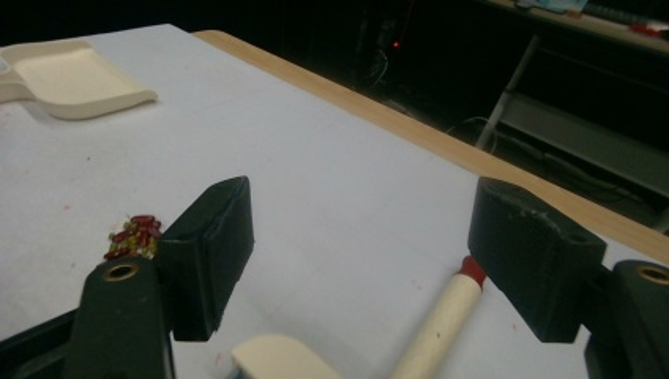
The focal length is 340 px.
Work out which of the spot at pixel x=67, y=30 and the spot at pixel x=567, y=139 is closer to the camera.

spot at pixel x=67, y=30

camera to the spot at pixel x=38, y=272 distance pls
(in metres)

0.22

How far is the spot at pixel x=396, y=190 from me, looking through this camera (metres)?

0.34

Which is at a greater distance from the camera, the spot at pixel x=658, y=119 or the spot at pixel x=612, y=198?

spot at pixel x=612, y=198

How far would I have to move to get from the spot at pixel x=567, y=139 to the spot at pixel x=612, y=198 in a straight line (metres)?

0.33

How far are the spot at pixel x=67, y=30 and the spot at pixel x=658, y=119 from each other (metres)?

1.94

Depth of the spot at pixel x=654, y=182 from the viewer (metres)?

1.34

